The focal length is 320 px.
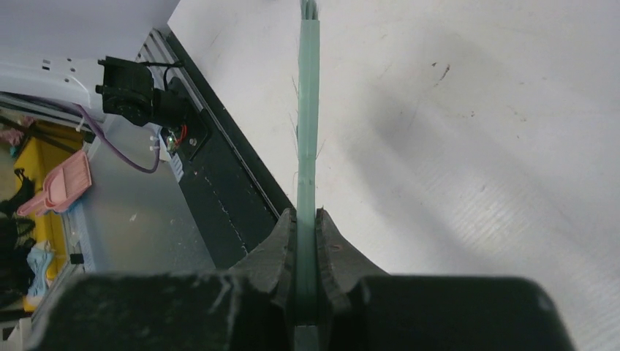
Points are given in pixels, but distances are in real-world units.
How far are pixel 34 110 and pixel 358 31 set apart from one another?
760mm

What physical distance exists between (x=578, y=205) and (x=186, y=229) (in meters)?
0.515

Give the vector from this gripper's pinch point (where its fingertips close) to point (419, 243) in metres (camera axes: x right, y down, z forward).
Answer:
(0.112, 0.051, 0.160)

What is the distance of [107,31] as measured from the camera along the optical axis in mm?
710

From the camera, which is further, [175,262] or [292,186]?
[175,262]

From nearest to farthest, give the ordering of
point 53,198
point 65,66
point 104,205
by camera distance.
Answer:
point 65,66, point 104,205, point 53,198

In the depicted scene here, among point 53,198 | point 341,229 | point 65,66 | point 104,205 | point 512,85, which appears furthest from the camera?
point 53,198

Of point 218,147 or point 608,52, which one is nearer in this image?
point 608,52

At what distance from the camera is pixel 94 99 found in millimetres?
470

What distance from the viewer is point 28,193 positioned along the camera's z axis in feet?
8.140

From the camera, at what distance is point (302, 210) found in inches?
4.93

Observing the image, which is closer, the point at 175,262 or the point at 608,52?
the point at 608,52

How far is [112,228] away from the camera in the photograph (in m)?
0.689

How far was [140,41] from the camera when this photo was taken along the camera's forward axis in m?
0.760

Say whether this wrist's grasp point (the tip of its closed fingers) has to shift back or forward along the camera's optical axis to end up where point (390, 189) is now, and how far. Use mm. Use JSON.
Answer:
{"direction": "forward", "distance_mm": 188}

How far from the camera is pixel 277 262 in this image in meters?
0.082

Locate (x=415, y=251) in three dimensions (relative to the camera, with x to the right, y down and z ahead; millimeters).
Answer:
(108, 77, 311)

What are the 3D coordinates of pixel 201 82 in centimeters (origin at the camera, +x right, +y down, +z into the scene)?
(-19.9, -17.3, 58.8)

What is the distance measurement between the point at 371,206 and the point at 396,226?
1.39 inches

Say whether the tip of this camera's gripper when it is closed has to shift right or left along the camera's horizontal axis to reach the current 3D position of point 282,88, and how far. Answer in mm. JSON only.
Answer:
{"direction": "left", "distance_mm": 36}

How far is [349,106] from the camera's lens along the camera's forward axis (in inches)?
15.24

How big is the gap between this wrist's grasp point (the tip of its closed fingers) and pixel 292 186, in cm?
26.7

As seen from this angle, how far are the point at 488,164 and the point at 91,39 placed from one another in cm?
83.0

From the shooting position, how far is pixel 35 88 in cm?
44.2

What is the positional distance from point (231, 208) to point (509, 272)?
361 millimetres

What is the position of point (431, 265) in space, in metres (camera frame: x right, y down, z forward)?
(0.120, 0.087, 0.300)

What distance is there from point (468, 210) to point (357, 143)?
141 millimetres
